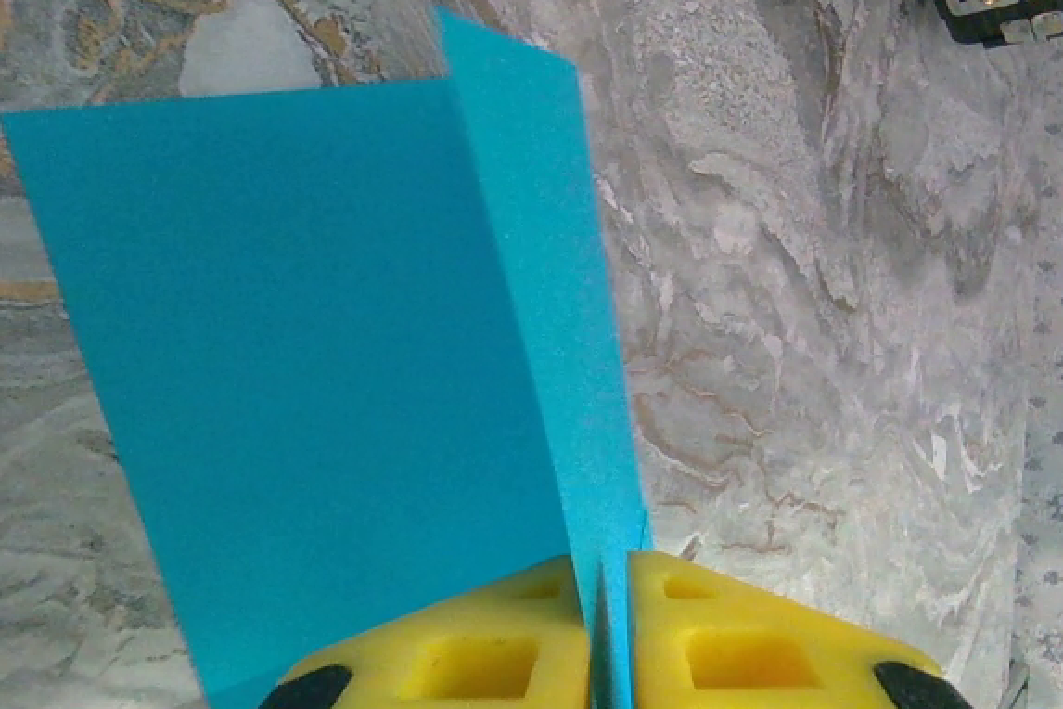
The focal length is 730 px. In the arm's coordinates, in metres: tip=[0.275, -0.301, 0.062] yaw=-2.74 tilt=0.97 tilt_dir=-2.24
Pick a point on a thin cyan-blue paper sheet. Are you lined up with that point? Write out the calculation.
Thin cyan-blue paper sheet: pixel (336, 294)
Where the gripper would land if it went straight down: (451, 540)
Error right in the picture ≈ -0.017 m
Error up in the picture ≈ 0.037 m
Picture right, in the arm's axes = (cos(yaw), sin(yaw)) = (cos(-2.74), sin(-2.74)) = (-0.920, -0.391)
Picture up, in the arm's axes = (-sin(yaw), cos(yaw)) = (0.391, -0.920)
Move = error right × picture right + error up × picture up = -0.017 × (-0.920, -0.391) + 0.037 × (0.391, -0.920) = (0.030, -0.027) m
Target = tip + move = (0.275, -0.301) + (0.030, -0.027) = (0.305, -0.328) m
Distance to move = √(0.030² + (-0.027)²) = 0.040 m
Lined up (within 0.02 m)? 0.040 ≥ 0.02, so no
